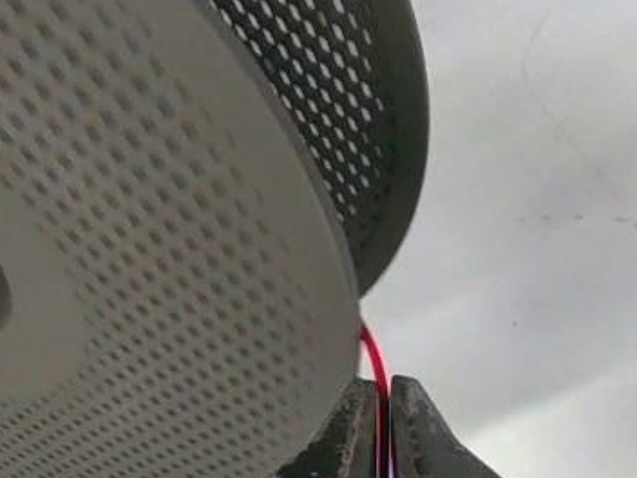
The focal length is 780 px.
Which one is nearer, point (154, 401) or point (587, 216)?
point (154, 401)

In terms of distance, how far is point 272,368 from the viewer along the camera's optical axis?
0.480ft

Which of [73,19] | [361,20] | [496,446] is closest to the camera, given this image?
[73,19]

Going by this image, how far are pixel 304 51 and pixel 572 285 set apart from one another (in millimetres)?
205

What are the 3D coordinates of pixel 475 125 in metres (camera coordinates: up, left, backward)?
(0.058, -0.082, -0.405)

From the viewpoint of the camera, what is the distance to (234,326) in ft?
0.465

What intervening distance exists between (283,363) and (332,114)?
0.062m

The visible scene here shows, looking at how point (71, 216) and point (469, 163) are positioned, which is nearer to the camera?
point (71, 216)

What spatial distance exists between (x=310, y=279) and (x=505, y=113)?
29.4cm

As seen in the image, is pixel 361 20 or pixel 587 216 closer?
pixel 361 20

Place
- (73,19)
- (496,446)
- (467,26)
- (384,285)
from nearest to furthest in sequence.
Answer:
(73,19), (496,446), (384,285), (467,26)

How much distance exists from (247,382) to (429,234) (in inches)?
9.62

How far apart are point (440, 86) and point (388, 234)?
255mm

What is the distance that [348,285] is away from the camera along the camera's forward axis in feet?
0.426

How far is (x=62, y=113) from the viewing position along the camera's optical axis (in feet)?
0.399

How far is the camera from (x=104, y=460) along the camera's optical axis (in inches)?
7.39

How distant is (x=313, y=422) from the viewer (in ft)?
0.506

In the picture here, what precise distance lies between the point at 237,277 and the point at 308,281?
0.013 m

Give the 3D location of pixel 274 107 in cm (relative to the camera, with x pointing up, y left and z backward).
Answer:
(1.8, 0.6, -11.3)

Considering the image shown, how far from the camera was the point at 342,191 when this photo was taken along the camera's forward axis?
19.1cm

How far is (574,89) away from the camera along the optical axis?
1.263ft

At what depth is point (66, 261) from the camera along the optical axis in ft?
0.470

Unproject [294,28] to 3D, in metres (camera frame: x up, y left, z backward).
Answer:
(0.044, 0.005, -0.168)
